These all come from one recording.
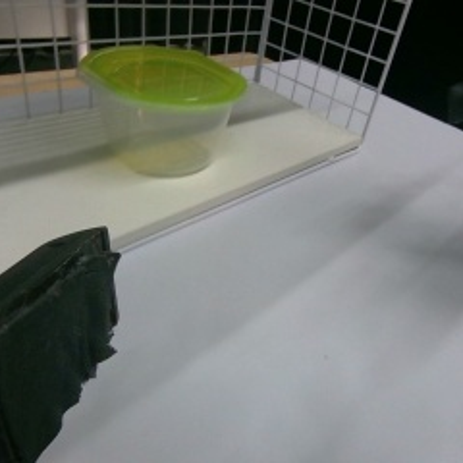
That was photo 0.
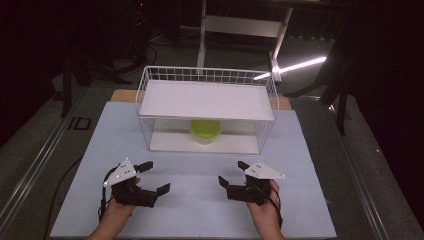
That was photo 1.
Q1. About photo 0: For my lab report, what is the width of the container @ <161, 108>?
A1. About 0.095 metres

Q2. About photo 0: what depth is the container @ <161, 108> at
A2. About 0.247 metres

